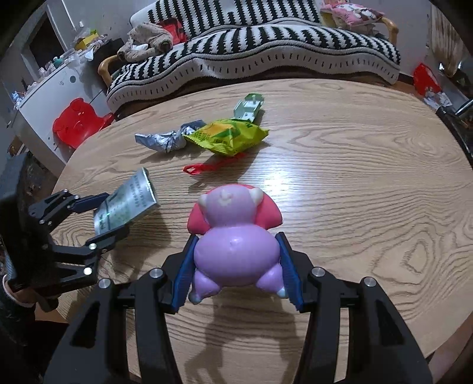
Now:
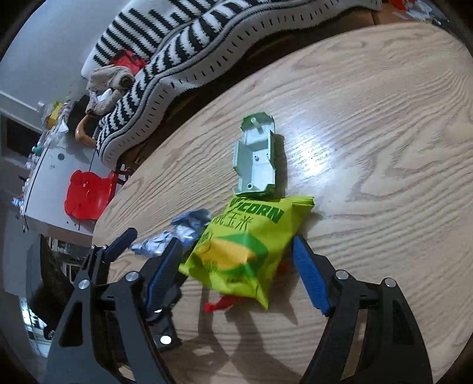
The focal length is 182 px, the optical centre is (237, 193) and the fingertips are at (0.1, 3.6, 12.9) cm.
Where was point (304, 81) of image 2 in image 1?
[292, 93]
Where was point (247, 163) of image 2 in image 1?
[239, 115]
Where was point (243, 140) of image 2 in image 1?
[243, 104]
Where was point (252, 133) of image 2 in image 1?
[249, 102]
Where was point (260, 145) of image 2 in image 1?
[250, 109]
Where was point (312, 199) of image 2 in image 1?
[267, 131]
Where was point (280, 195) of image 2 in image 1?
[254, 123]
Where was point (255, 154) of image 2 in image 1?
[246, 112]
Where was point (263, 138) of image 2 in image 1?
[254, 106]
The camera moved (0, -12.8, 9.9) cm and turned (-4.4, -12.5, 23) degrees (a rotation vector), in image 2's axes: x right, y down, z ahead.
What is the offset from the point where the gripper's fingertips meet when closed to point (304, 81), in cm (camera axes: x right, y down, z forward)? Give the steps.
In image 1: (292, 93)
Lens distortion: too large to triangulate
Estimated depth ≈ 16.9 cm
Right of the camera ≈ 7.7 cm
Down from the camera ≈ -13.0 cm
Offset = (right, down, depth) - fingertips = (7.7, -13.0, 16.9) - (0.1, 3.6, 12.9) = (7.6, -16.6, 4.0) cm
If I closed now, would that point be between the fingertips? no
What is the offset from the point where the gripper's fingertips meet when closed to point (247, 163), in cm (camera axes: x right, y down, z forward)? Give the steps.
In image 1: (239, 115)
Lens distortion: too large to triangulate
Estimated depth ≈ 15.3 cm
Right of the camera = (x - centre x) · depth / focal length = (247 - 237) · 15.3 / 182 = 0.8 cm
Down from the camera = (y - centre y) · depth / focal length = (163 - 193) · 15.3 / 182 = -2.5 cm
Offset = (right, down, depth) - fingertips = (0.8, -2.5, 15.3) - (0.1, 3.6, 12.9) = (0.7, -6.1, 2.4) cm
If I closed now, would that point be between the fingertips? no
